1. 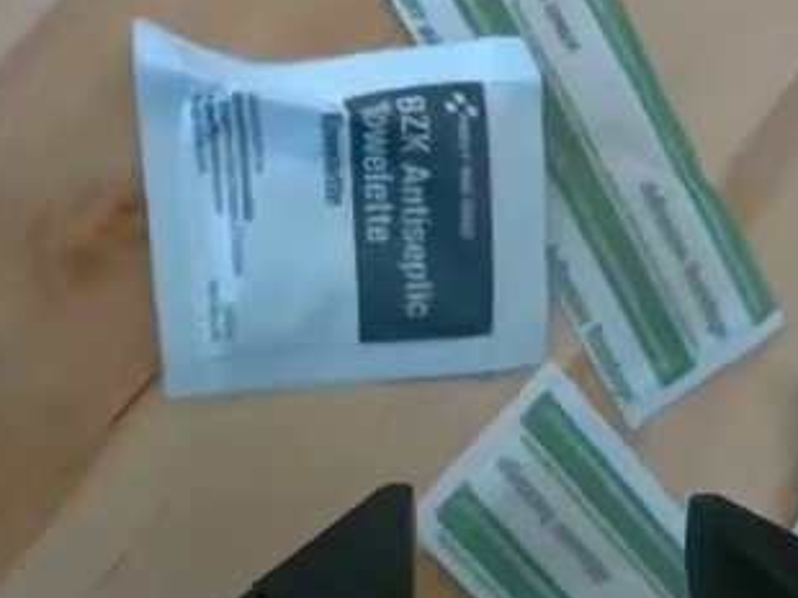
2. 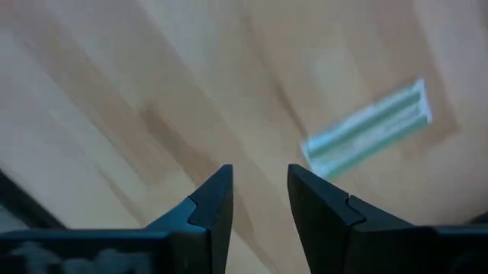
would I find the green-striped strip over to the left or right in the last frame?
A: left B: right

B

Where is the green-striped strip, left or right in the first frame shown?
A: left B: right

B

